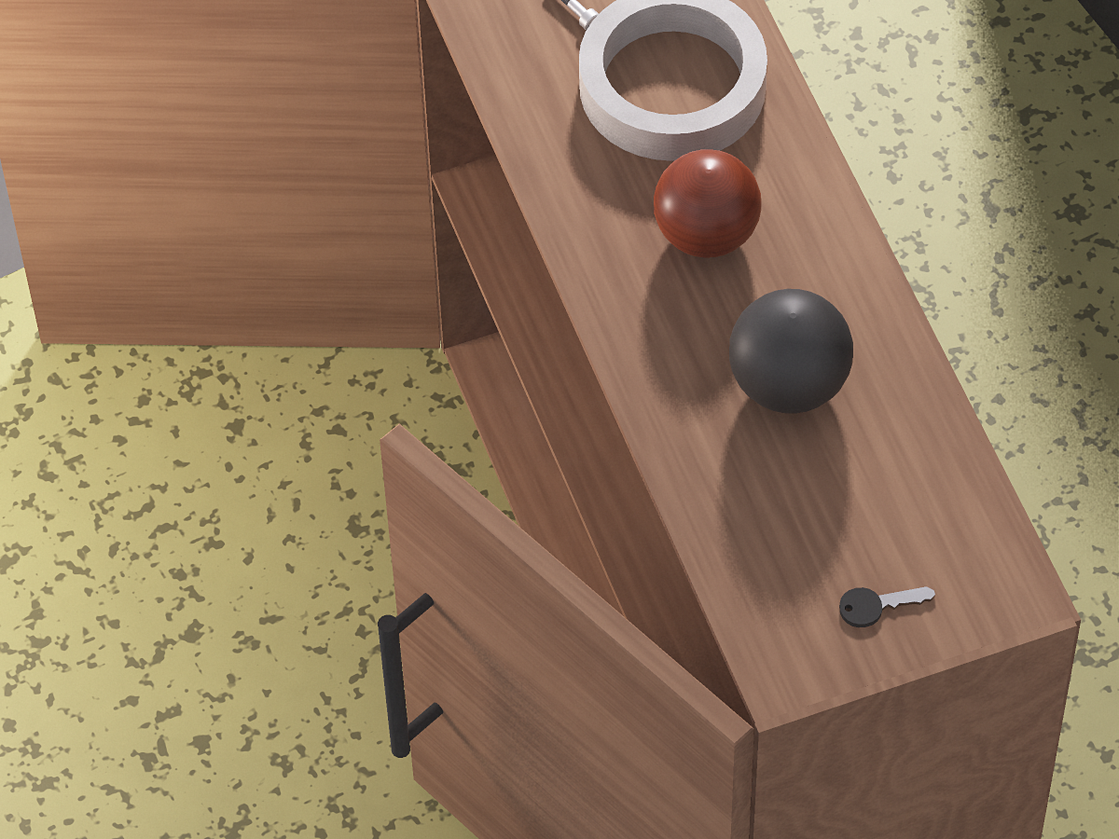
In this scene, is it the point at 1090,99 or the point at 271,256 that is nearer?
the point at 271,256

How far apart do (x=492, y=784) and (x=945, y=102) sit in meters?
0.633

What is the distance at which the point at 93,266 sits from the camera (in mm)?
2488

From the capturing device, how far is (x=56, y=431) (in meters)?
2.528

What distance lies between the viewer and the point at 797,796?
2.048 meters

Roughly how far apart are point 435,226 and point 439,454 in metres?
0.158

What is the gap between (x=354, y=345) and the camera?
2.554m

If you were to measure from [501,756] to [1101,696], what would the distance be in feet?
1.301

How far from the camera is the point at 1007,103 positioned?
2657 millimetres

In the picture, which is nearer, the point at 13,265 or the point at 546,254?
the point at 546,254

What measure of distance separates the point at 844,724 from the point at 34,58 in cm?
65.1

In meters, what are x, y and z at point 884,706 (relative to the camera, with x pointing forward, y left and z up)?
(2.000, -0.162, -0.143)

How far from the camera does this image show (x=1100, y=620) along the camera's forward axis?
244.0 cm

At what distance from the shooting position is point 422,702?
228.4 centimetres

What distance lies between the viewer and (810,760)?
6.626ft

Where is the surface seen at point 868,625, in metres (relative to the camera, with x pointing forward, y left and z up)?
(2.006, -0.154, -0.102)

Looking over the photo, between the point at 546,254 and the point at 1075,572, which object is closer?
the point at 546,254
